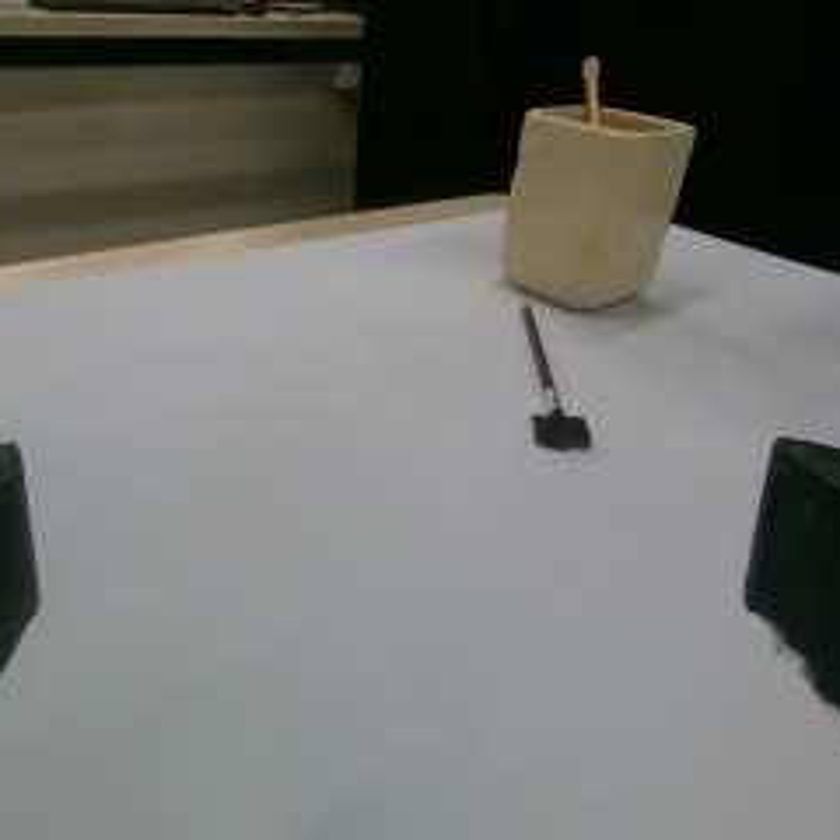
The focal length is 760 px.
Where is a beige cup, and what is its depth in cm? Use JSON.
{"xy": [600, 173], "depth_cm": 43.5}
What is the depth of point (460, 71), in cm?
144.3
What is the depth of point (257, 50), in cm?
125.2
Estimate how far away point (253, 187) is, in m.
1.790
